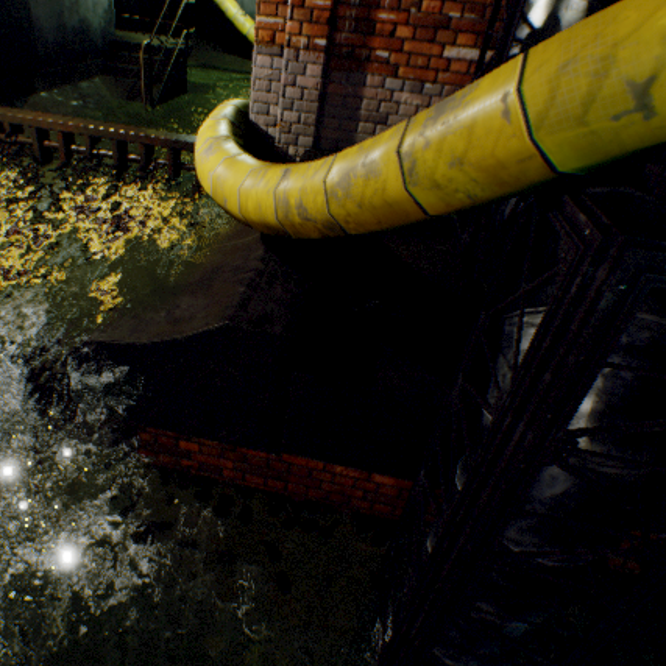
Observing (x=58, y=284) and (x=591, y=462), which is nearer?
(x=591, y=462)

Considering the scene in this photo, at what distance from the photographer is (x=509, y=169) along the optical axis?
1685 mm

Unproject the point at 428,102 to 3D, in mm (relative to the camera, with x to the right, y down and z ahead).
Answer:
(755, -1909, 4239)

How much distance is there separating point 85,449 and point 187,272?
161cm

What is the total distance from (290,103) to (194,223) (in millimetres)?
1393

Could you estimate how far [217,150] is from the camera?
3.49m

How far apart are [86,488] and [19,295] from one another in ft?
5.57

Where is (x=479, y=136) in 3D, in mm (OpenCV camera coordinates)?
(459, -634, 1674)

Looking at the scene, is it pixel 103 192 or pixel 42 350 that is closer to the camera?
pixel 42 350

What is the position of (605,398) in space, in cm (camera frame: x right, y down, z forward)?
(93, 23, 187)

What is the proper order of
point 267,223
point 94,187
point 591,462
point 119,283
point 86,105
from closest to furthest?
point 591,462
point 267,223
point 119,283
point 94,187
point 86,105

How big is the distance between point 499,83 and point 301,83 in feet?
9.61

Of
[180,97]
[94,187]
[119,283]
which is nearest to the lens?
[119,283]

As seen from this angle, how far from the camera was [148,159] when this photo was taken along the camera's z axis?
502 cm

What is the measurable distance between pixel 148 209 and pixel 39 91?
3.71m

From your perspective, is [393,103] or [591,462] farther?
[393,103]

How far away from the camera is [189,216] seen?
480cm

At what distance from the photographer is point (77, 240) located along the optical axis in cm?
432

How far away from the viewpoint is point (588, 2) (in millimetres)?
2758

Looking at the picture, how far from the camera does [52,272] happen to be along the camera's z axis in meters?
4.00

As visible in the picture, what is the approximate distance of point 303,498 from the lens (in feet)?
12.2

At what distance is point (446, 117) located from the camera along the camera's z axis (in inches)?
69.8

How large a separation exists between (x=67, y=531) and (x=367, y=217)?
14.8 ft
